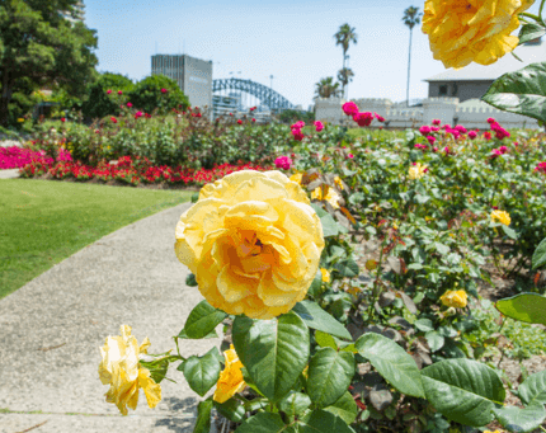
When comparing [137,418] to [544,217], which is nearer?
[137,418]

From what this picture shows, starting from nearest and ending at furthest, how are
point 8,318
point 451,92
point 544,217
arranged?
point 8,318
point 544,217
point 451,92

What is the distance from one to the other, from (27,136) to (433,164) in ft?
69.9

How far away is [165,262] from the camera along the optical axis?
4.30m

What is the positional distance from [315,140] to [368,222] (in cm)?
246

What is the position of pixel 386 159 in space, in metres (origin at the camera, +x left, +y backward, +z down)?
(-0.87, -3.59, -0.44)

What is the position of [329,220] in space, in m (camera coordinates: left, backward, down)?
(-0.12, -1.02, 0.01)

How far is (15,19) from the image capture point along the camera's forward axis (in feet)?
84.0

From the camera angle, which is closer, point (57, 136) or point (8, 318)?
point (8, 318)

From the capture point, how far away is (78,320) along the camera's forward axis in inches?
120

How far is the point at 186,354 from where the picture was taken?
2.58m

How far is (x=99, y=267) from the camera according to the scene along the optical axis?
4.11 meters

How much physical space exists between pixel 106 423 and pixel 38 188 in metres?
7.66

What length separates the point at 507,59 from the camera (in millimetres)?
33612

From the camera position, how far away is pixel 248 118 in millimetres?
10891

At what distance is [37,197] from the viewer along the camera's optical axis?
25.1 ft

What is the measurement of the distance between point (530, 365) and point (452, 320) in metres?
1.05

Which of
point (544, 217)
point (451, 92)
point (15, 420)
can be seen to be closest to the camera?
point (15, 420)

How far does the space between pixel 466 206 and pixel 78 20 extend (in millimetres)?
35029

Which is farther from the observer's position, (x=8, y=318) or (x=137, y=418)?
(x=8, y=318)

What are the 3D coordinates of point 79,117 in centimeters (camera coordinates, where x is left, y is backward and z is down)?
(562, -1332, -288)

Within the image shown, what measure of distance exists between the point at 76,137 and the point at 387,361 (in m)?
11.5

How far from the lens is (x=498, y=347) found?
2642mm
